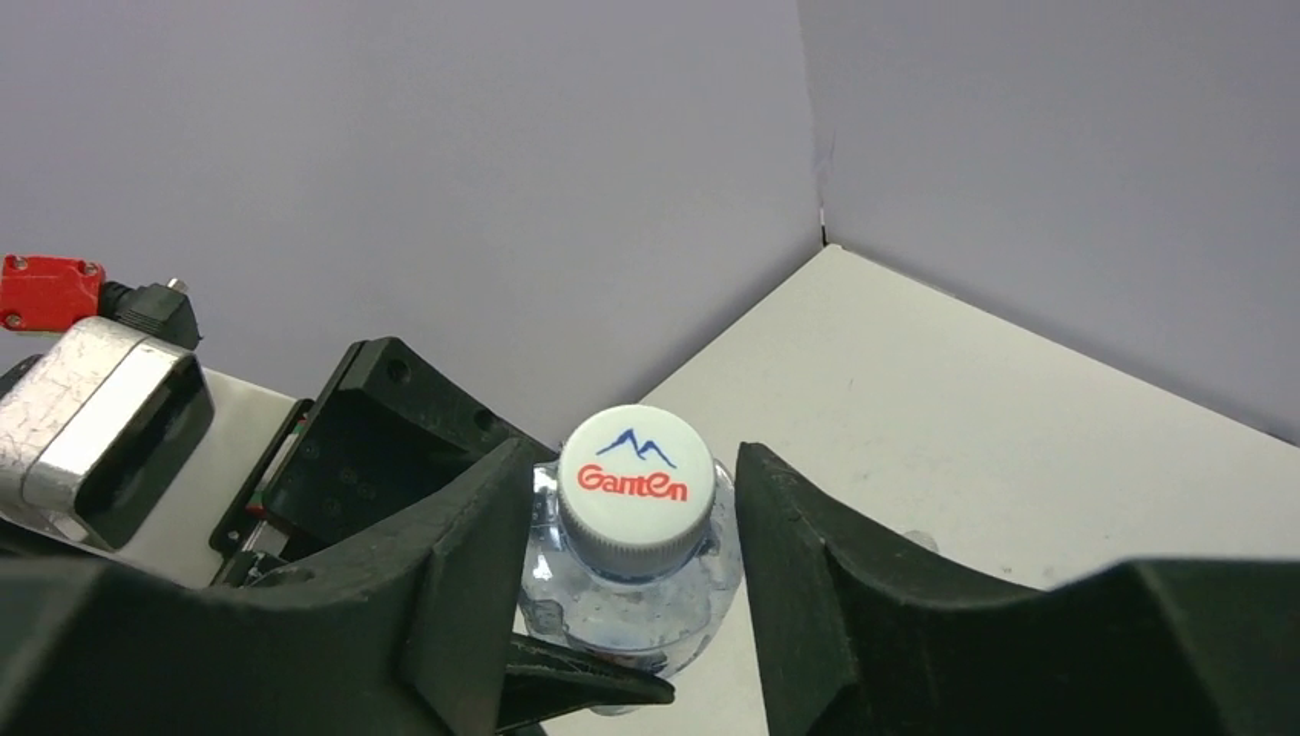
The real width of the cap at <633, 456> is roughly 2.9 cm.
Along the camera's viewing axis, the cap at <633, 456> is 13.0 cm out.
